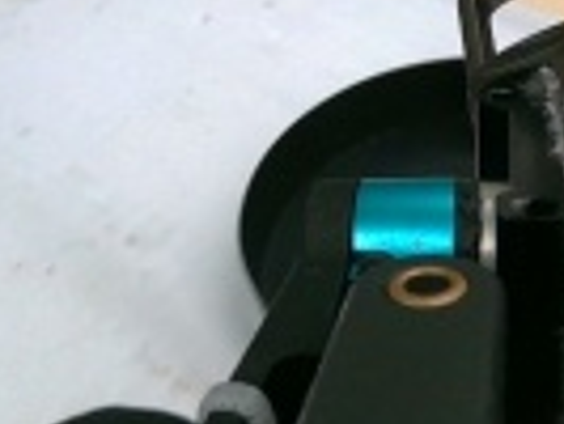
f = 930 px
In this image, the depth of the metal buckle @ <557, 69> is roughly 11 centimeters.
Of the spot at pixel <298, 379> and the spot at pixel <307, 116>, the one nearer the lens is the spot at pixel <298, 379>.
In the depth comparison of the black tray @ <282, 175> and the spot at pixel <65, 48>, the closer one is the black tray @ <282, 175>.
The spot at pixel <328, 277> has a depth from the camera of 9 centimeters.
